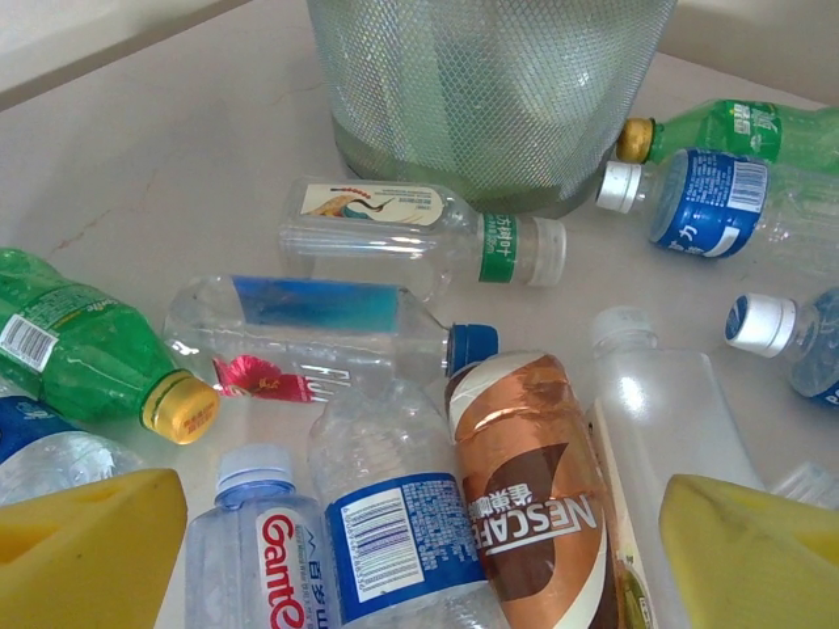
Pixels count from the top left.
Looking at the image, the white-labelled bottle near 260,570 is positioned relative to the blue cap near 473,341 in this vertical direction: down.
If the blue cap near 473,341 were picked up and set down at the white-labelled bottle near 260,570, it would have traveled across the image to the left.
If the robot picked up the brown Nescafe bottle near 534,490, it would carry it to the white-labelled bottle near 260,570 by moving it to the left in the frame.
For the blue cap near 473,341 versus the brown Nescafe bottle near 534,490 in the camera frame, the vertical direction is up.
